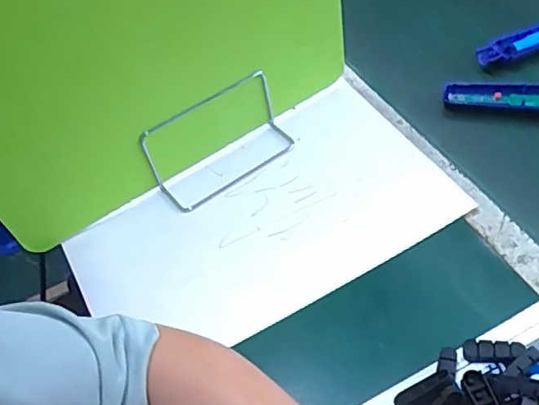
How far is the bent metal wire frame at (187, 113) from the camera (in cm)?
60.2
